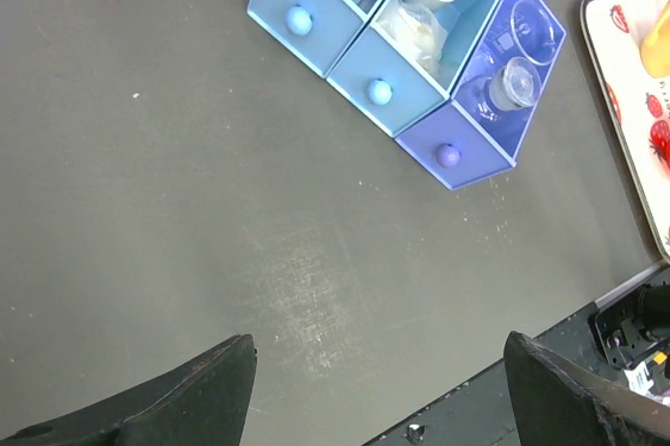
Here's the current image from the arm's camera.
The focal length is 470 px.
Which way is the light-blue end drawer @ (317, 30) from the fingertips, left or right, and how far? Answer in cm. 4.5 centimeters left
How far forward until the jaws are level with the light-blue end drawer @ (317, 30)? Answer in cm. 27.0 centimeters
